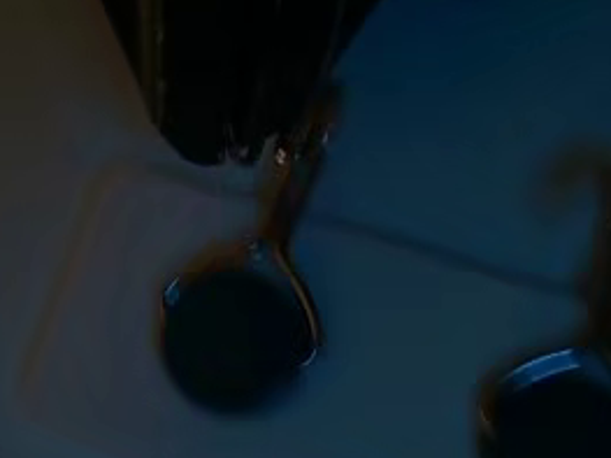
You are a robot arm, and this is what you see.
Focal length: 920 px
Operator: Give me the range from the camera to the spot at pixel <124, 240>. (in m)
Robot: 0.123 meters
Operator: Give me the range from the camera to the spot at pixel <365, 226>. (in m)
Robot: 0.124 meters
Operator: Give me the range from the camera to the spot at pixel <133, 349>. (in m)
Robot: 0.120 meters
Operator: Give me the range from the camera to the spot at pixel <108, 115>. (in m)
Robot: 0.127 meters
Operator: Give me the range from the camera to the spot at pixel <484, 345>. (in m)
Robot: 0.120 meters
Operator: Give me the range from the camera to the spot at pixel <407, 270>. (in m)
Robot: 0.123 meters
